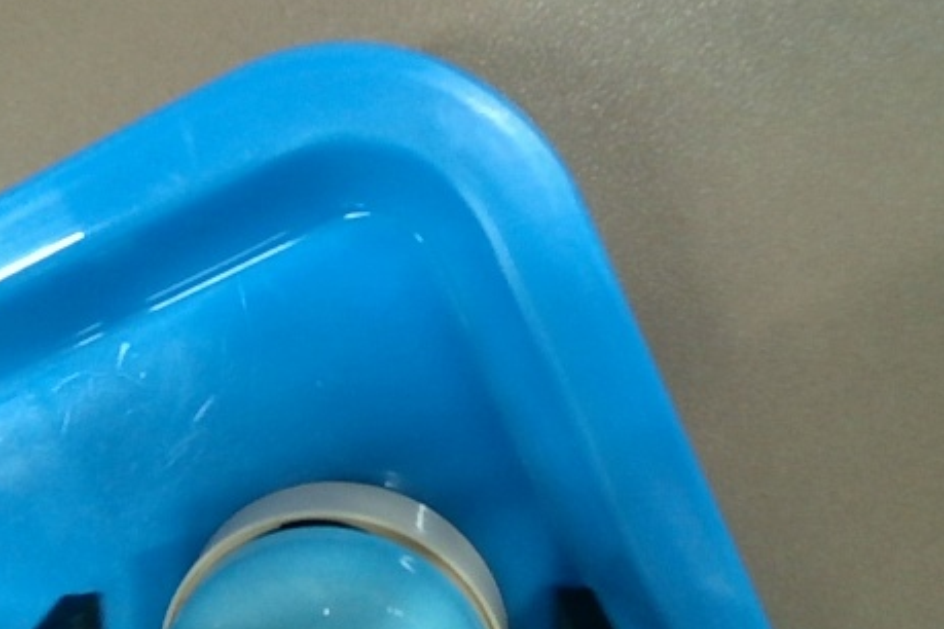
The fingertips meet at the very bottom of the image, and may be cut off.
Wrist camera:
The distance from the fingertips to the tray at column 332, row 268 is 7.2 centimetres.
